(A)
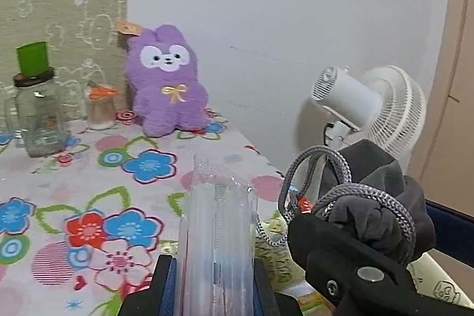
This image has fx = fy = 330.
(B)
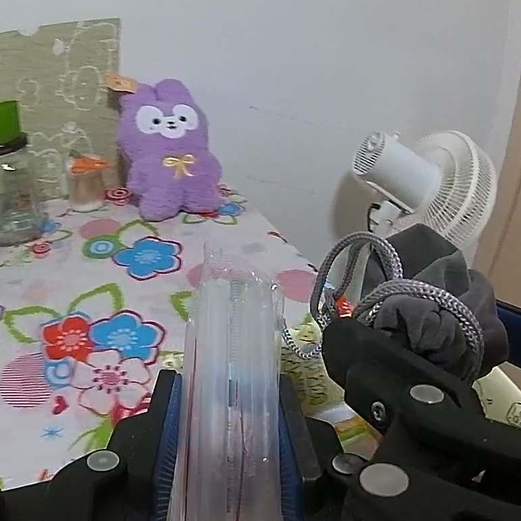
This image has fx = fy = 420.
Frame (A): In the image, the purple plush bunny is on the left.
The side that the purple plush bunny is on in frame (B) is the left.
